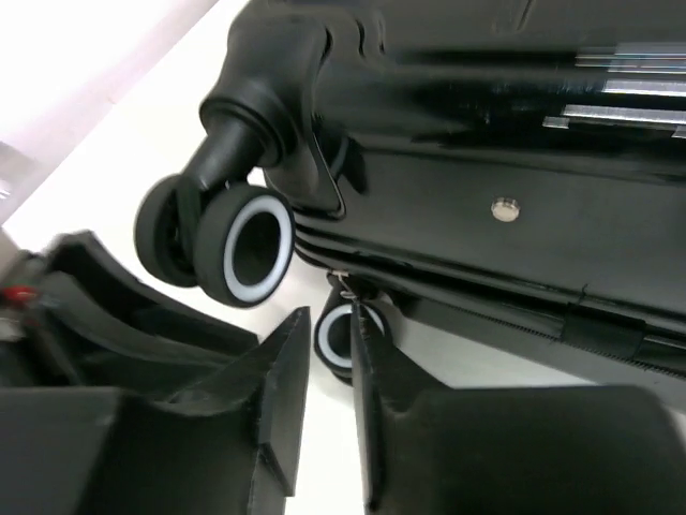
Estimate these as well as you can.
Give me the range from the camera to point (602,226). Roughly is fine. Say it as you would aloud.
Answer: Sixteen centimetres
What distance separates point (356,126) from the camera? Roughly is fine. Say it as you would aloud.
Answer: Seventeen centimetres
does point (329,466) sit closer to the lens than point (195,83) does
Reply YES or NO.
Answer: YES
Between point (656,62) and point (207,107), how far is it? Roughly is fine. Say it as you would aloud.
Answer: Sixteen centimetres
